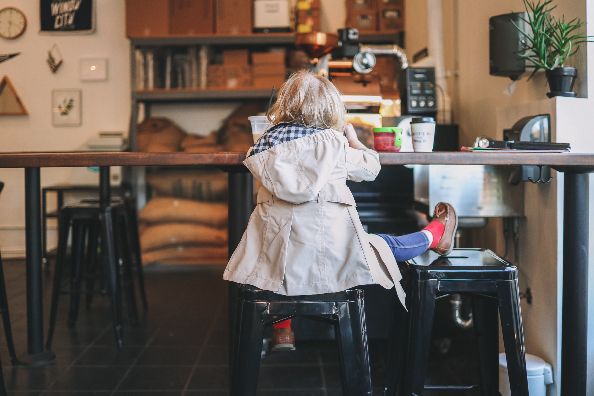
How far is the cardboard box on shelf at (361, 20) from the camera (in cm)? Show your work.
Edges: (346, 20), (376, 20)
Actual size ~ 25.6 cm
Size in the image = 376 - 346 = 30 px
Focal length ~ 480 px
Depth = focal length * actual size / size in the image = 480 * 25.6 / 30 = 409.6 cm
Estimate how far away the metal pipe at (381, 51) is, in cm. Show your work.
Edges: (359, 44), (408, 64)
Actual size ~ 31.4 cm
Size in the image = sqrt((408 - 359)**2 + (64 - 44)**2) = 53 px
Depth = focal length * actual size / size in the image = 480 * 31.4 / 53 = 284.4 cm
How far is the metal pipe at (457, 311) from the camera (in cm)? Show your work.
Edges: (458, 294), (463, 329)
Actual size ~ 14.9 cm
Size in the image = sqrt((463 - 458)**2 + (329 - 294)**2) = 35 px
Depth = focal length * actual size / size in the image = 480 * 14.9 / 35 = 204.3 cm
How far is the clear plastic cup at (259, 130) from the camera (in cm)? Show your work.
Edges: (249, 116), (255, 141)
Actual size ~ 8.4 cm
Size in the image = sqrt((255 - 249)**2 + (141 - 116)**2) = 26 px
Depth = focal length * actual size / size in the image = 480 * 8.4 / 26 = 155.1 cm
